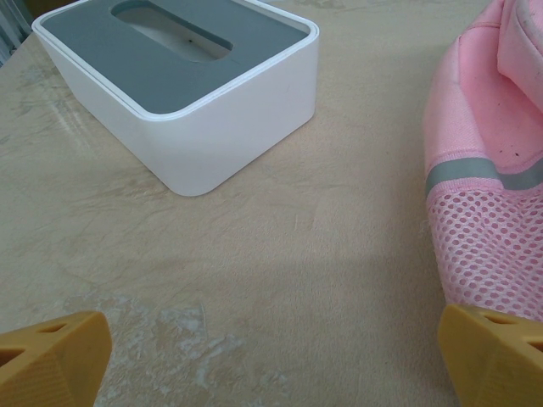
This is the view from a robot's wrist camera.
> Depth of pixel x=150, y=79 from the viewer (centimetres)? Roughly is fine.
18 centimetres.
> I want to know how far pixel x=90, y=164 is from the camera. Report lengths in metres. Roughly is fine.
0.23 metres.
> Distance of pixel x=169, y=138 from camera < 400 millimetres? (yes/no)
Yes.
